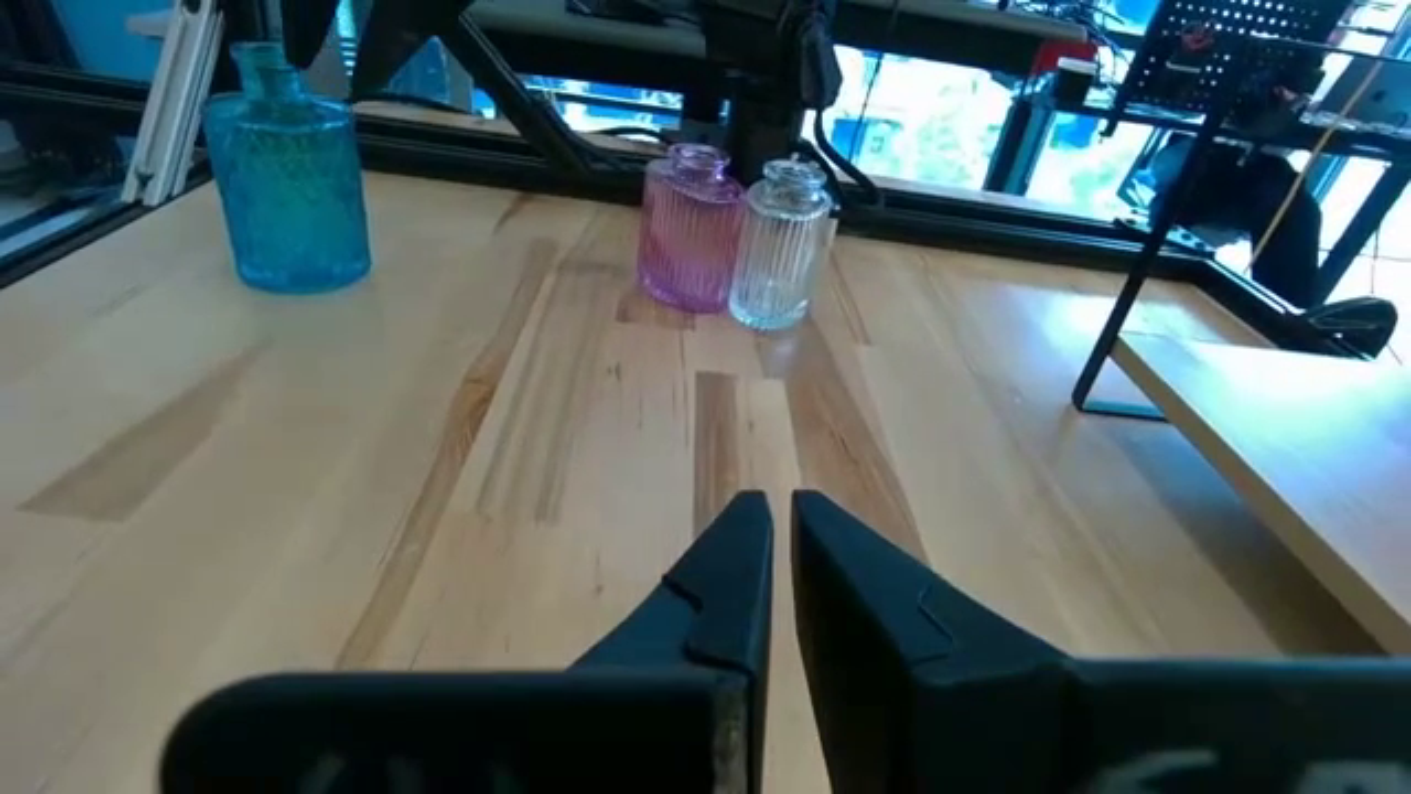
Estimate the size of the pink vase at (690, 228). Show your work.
True size ≈ 8.9 cm
Endpoints: (683, 308), (698, 144)
Size in pixels = √((698 − 683)² + (308 − 144)²) = 165 px
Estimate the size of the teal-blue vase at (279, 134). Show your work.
True size ≈ 11.2 cm
Endpoints: (263, 43), (308, 291)
Size in pixels = √((308 − 263)² + (291 − 43)²) = 252 px
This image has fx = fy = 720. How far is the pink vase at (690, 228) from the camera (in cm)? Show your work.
Distance = focal length × true size ÷ size in pixels = 720 × 8.9 ÷ 165 = 38.8 cm
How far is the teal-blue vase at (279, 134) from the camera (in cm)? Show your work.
Distance = focal length × true size ÷ size in pixels = 720 × 11.2 ÷ 252 = 32.0 cm
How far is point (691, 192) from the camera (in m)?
0.380
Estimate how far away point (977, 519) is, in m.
0.291
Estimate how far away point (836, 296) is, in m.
0.453
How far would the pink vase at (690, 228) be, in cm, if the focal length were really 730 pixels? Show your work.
Distance = focal length × true size ÷ size in pixels = 730 × 8.9 ÷ 165 = 39.4 cm
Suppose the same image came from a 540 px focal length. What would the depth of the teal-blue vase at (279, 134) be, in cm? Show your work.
Distance = focal length × true size ÷ size in pixels = 540 × 11.2 ÷ 252 = 24.0 cm
